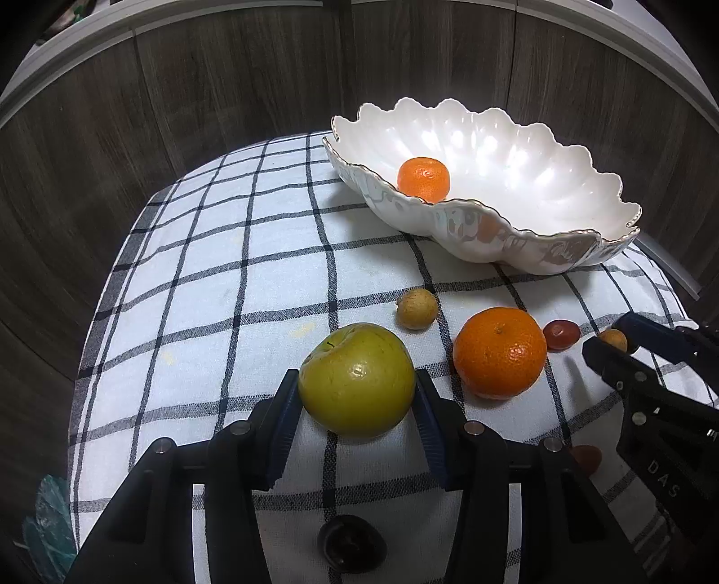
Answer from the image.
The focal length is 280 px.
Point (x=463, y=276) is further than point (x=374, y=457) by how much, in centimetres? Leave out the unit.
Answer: 6.5
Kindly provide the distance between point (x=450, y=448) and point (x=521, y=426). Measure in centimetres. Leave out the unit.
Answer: 7.6
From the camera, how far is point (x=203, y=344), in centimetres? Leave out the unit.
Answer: 15.1
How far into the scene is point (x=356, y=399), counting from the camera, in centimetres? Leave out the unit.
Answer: 9.0
